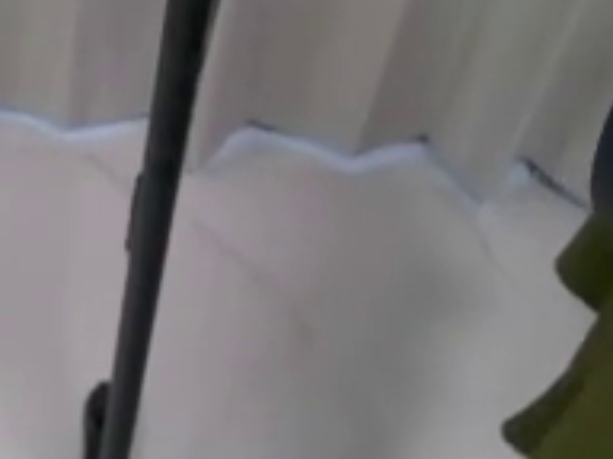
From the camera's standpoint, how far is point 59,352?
118.9 centimetres

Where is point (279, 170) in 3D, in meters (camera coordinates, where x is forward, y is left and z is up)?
(1.494, 0.040, 0.084)

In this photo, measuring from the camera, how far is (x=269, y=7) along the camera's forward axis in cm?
132.6

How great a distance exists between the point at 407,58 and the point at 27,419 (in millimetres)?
681

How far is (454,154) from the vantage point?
153.4cm

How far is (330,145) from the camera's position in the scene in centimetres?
151.0

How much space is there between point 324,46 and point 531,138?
0.31 metres

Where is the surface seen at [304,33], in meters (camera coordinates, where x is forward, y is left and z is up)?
(1.376, 0.003, 0.258)

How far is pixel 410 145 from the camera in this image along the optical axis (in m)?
1.56

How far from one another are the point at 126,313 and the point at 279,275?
679 mm

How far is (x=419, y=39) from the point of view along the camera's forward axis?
1.39 m

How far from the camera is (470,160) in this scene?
1.52 metres

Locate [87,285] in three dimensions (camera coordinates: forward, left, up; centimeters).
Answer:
(126.5, 26.8, -7.0)

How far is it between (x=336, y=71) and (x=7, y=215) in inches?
18.82

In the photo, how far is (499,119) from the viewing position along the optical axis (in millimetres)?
1448

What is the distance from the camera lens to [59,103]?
140.4 centimetres

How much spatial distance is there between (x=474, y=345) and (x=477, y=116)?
1.055ft
